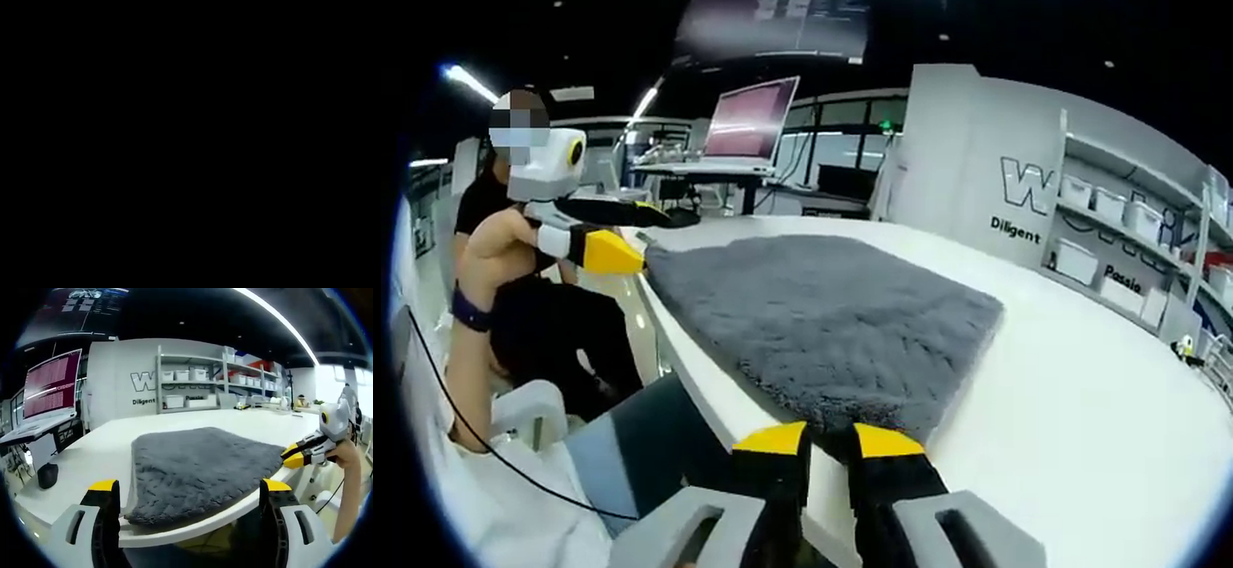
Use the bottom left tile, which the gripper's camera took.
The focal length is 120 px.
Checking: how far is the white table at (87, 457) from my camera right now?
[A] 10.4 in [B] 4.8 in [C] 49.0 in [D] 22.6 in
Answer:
[A] 10.4 in
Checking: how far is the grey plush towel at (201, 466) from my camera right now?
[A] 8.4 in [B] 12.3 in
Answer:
[A] 8.4 in
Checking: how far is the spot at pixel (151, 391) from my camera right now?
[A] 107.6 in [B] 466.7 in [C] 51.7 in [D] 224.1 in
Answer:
[A] 107.6 in
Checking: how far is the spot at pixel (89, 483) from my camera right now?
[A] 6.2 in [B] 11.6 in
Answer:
[A] 6.2 in
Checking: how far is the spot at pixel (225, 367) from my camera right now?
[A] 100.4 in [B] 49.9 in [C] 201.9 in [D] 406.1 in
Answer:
[A] 100.4 in
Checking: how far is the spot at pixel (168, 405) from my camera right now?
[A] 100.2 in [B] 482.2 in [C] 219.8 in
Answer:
[A] 100.2 in
